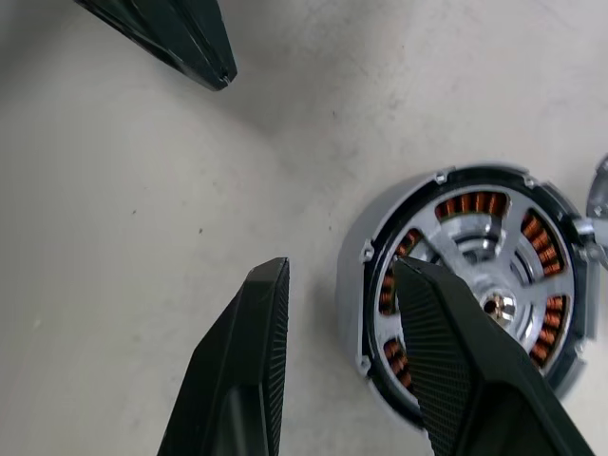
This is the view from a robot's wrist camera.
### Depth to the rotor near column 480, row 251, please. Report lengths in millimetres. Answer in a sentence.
I'd say 126 mm.

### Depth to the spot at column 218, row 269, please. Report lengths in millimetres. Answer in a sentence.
I'd say 128 mm.

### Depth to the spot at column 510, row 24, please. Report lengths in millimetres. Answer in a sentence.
I'd say 154 mm.

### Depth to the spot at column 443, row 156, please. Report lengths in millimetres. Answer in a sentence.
I'd say 148 mm.

